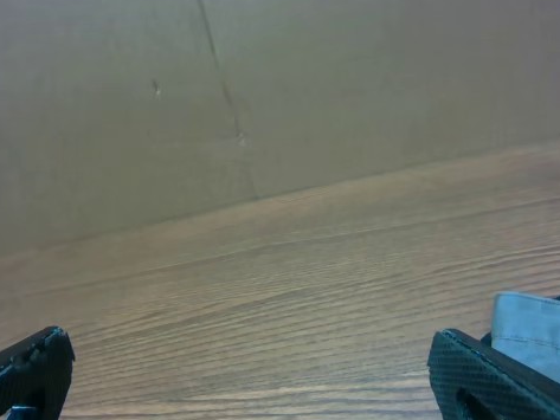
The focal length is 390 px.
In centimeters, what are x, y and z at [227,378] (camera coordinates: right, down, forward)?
(-4.5, 14.4, 32.7)

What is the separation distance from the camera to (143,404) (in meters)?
0.322

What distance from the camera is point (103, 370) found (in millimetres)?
368

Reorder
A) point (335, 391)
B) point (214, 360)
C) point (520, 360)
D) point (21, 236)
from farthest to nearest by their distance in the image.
point (21, 236) → point (214, 360) → point (335, 391) → point (520, 360)

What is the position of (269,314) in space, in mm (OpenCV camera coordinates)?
(-11, 105, 387)

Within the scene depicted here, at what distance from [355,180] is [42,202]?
0.546 m

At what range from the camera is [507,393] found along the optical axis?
71mm

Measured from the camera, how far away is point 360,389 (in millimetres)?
290

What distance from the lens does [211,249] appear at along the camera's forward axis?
53.8 centimetres

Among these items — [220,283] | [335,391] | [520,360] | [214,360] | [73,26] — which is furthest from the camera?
[73,26]

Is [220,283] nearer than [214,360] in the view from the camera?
No

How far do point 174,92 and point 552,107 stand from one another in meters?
0.544

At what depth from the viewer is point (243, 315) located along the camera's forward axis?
1.294 ft

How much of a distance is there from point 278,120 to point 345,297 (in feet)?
1.010

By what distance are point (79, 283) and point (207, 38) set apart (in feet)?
1.305

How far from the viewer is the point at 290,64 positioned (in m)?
0.549

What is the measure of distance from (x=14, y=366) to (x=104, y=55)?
0.575m

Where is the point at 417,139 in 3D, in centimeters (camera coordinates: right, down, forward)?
(20.5, -10.7, 59.4)

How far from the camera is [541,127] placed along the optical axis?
0.583m

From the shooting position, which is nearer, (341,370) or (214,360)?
(341,370)

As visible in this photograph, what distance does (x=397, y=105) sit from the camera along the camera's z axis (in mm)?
573

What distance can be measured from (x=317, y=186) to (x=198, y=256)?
0.229 m
